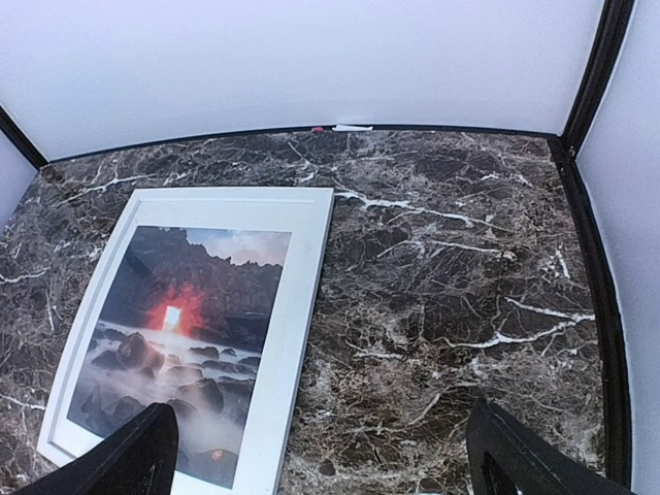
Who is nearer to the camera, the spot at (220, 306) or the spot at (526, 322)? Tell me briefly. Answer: The spot at (526, 322) is the nearer one.
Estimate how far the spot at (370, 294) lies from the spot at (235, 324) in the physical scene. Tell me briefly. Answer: Estimated: 15.5 centimetres.
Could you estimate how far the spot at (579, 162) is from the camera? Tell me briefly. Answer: I'd estimate 47.5 centimetres.
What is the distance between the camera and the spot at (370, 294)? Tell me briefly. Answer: About 38.2 centimetres.
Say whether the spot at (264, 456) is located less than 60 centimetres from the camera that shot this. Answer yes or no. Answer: yes
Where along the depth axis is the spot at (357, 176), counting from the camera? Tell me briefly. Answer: The depth is 47.6 centimetres.
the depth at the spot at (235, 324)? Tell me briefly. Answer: Approximately 38.6 centimetres.
